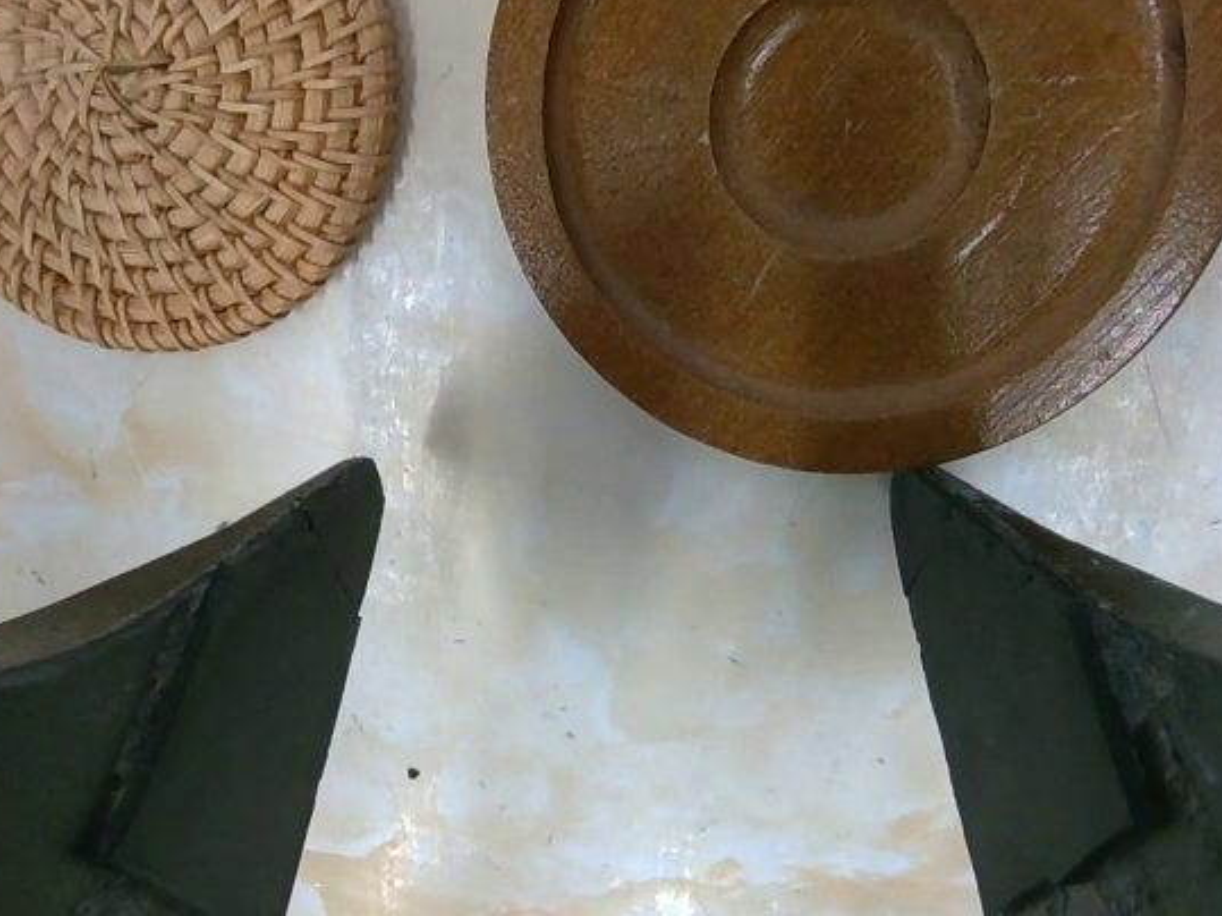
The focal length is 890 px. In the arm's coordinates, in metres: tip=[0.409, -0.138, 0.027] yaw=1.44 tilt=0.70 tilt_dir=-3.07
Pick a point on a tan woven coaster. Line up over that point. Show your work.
Tan woven coaster: at (148, 64)
Where the gripper would land: (645, 472)
Gap right in the image ≈ -0.081 m
Gap up in the image ≈ 0.071 m
Image right, in the arm's axes = (cos(yaw), sin(yaw)) = (cos(1.44), sin(1.44)) = (0.130, 0.991)
Image up, in the arm's axes = (-sin(yaw), cos(yaw)) = (-0.991, 0.130)
Move = gap right · image right + gap up · image up = -0.081 · (0.130, 0.991) + 0.071 · (-0.991, 0.130) = (-0.081, -0.071) m
Goal = tip + move = (0.409, -0.138) + (-0.081, -0.071) = (0.328, -0.209) m
Distance to move = √((-0.081)² + (-0.071)²) = 0.108 m
Lined up before the move (within 0.02 m)? 0.108 ≥ 0.02, so no
